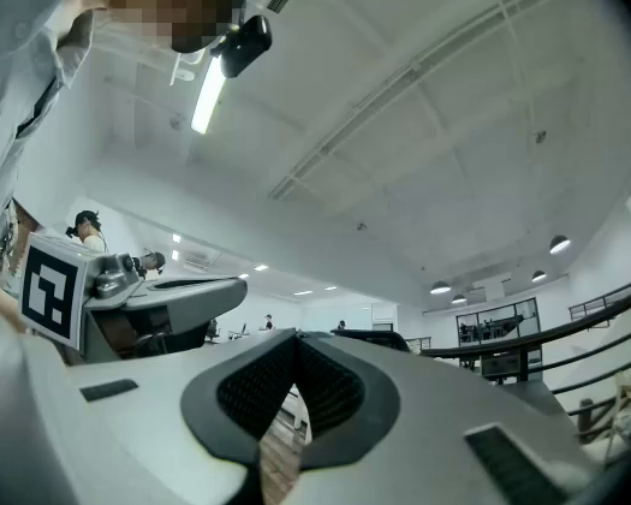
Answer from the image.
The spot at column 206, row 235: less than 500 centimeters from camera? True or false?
True.
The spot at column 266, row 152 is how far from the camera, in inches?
Around 93.8 inches.
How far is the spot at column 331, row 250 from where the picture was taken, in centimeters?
Around 384.0 centimeters.
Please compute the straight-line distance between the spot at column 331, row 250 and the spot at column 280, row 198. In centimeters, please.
Around 149.7 centimeters.
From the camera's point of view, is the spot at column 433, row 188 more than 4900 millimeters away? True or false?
False.
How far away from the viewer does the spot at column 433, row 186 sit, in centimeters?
Around 283.9 centimeters.
